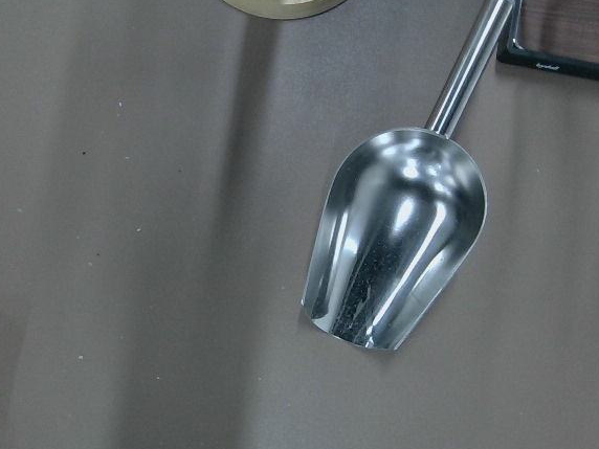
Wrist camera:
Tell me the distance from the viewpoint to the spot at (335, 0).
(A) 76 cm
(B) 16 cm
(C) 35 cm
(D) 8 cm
C
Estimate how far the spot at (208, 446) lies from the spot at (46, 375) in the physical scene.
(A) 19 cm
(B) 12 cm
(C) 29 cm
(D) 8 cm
B
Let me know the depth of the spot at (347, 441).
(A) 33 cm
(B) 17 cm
A
